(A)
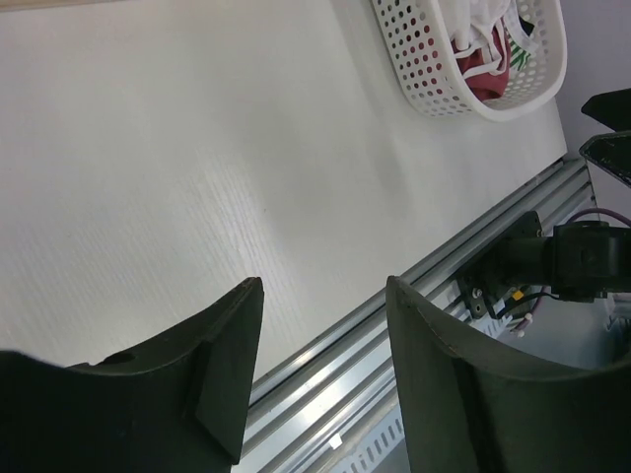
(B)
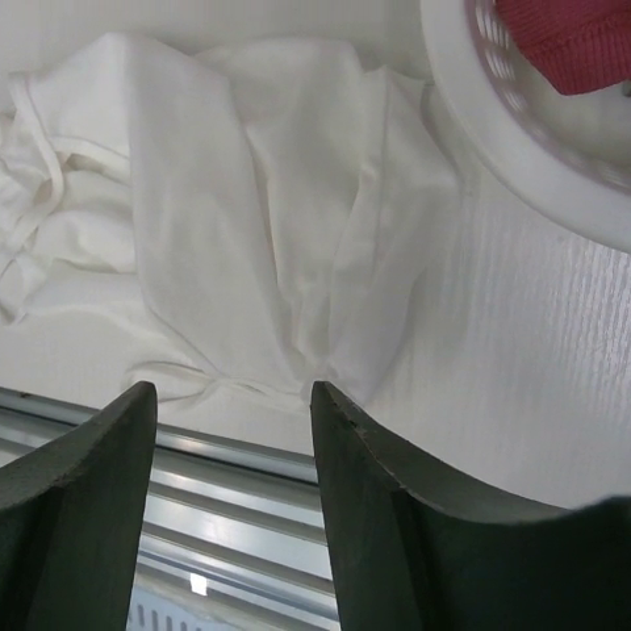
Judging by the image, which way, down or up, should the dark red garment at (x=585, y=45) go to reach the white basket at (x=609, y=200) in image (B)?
Down.
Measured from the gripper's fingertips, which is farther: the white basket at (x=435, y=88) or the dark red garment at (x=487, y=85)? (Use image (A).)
The dark red garment.
